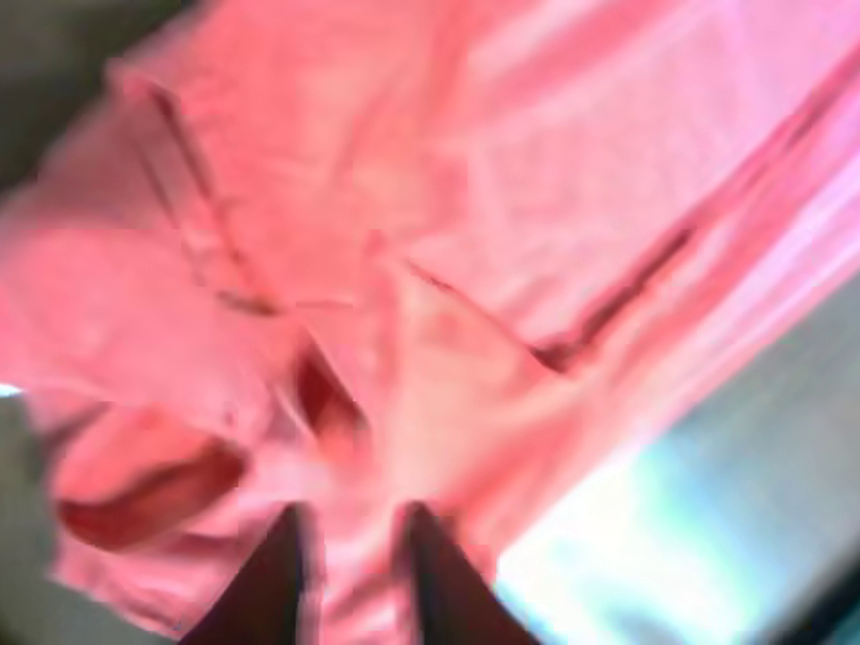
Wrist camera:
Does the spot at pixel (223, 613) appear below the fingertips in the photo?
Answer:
Yes.
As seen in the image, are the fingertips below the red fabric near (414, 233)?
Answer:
Yes.
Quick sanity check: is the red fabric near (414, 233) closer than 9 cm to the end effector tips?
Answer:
No.
